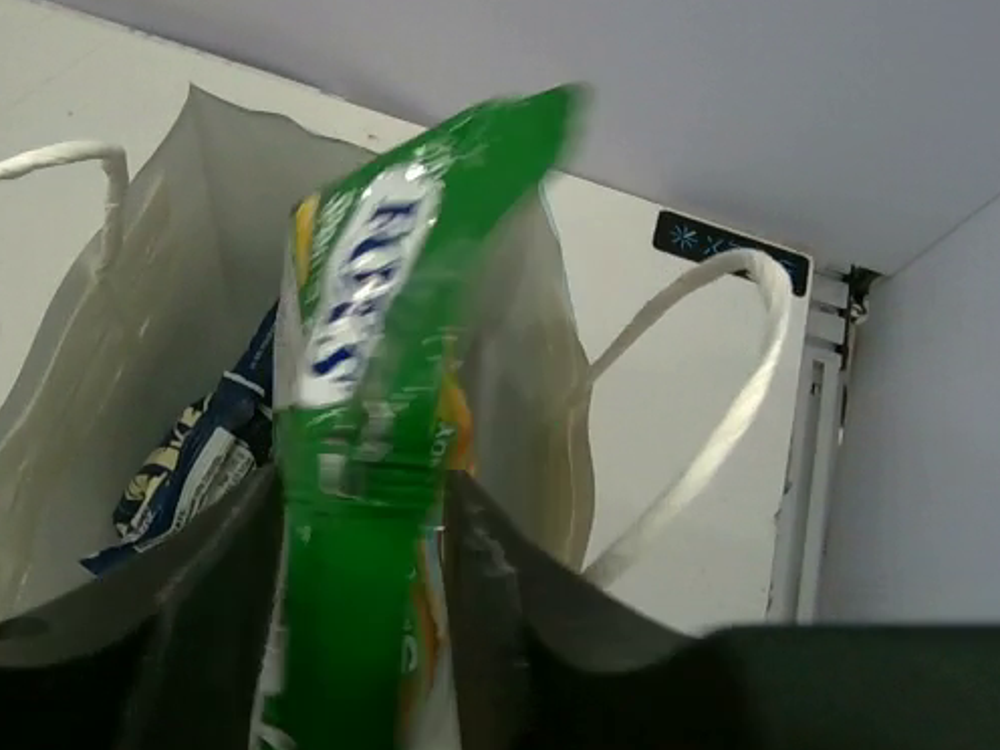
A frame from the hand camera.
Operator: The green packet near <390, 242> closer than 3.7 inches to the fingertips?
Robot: Yes.
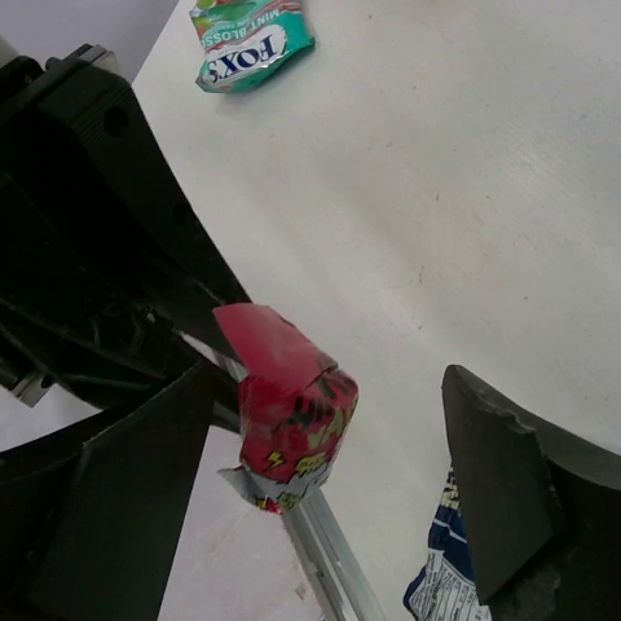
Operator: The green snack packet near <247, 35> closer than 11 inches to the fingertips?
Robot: No.
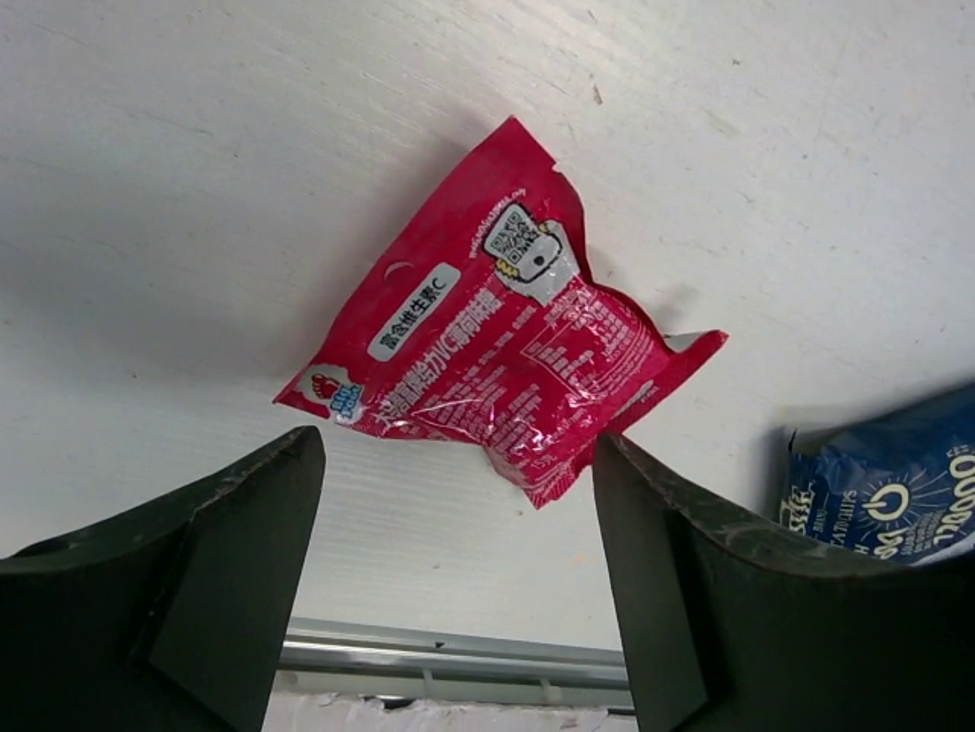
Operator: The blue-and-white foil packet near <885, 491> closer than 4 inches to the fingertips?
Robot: No.
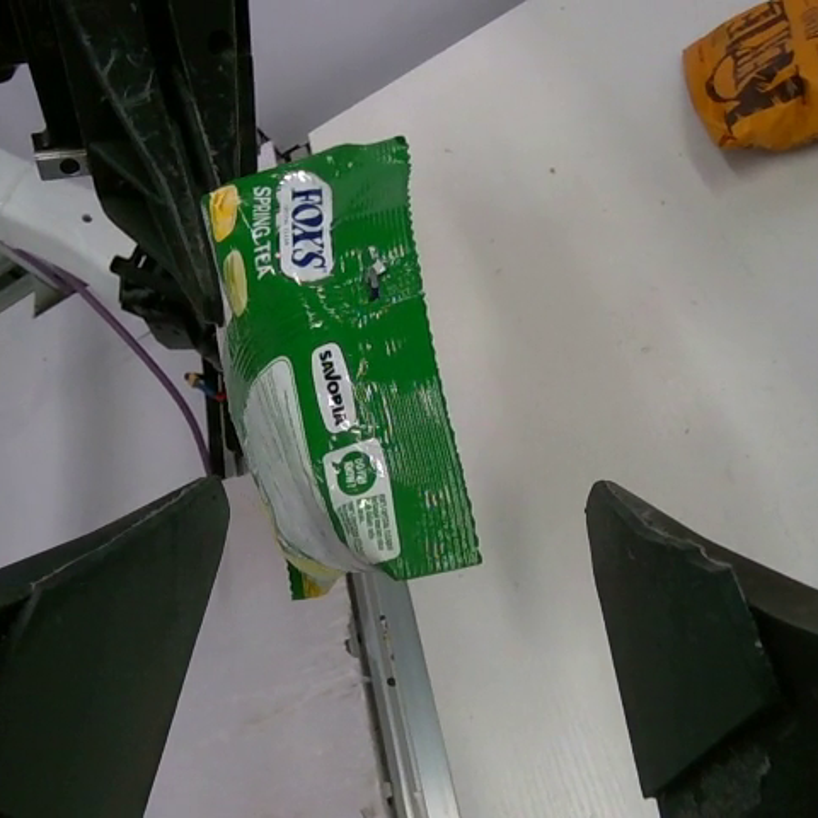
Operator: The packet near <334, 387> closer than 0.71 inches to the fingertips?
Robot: No.
